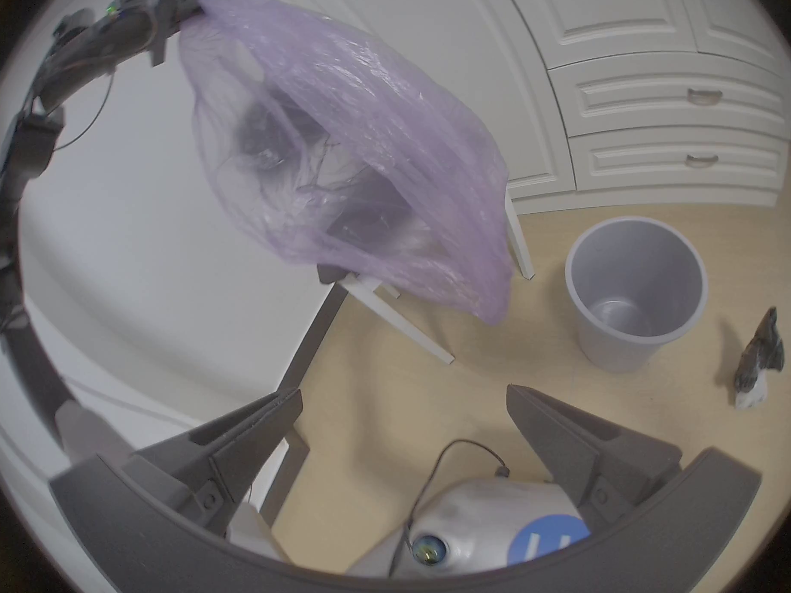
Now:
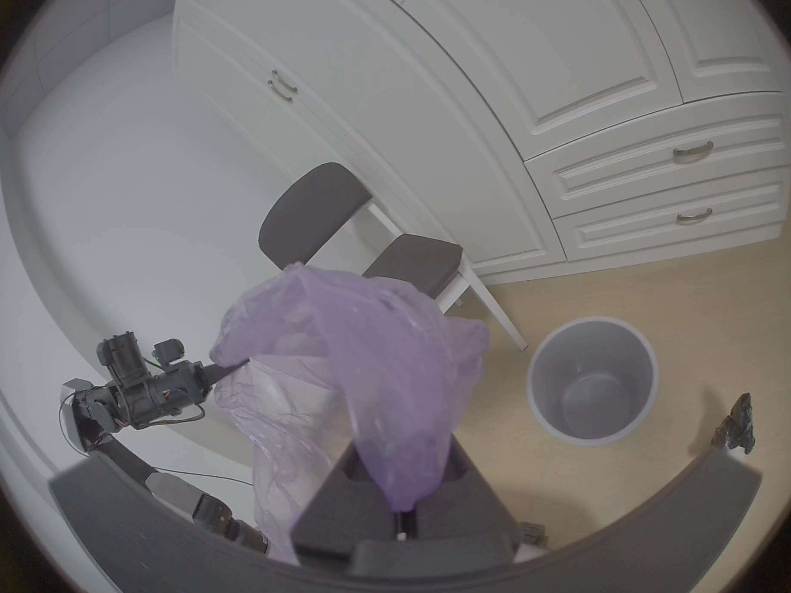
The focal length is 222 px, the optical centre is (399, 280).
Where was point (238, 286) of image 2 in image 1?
[204, 210]
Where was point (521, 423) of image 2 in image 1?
[535, 354]
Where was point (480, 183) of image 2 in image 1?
[498, 88]
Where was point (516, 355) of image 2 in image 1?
[524, 283]
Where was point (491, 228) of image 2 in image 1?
[502, 144]
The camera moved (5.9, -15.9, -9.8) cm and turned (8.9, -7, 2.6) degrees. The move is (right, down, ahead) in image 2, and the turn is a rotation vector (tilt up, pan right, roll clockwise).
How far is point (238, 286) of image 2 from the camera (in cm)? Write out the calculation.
In image 1: (204, 210)
Lens distortion: too large to triangulate
Estimated depth ≈ 89.1 cm
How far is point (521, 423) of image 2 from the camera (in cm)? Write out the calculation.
In image 1: (535, 354)
Lens distortion: too large to triangulate
Estimated depth ≈ 48.9 cm
